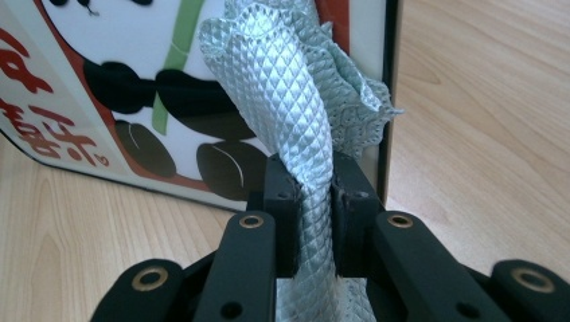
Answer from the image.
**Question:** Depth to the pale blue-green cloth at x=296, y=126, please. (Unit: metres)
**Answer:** I'd estimate 0.082m.

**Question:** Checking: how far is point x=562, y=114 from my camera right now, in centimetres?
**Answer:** Depth: 15.0cm.

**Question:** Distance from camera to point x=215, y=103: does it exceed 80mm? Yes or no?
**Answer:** yes

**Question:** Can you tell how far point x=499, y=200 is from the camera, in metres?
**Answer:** Looks like 0.138m.

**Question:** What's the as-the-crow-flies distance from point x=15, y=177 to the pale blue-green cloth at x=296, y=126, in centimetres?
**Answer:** The distance is about 31.1cm.

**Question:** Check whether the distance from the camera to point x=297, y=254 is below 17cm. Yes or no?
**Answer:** yes

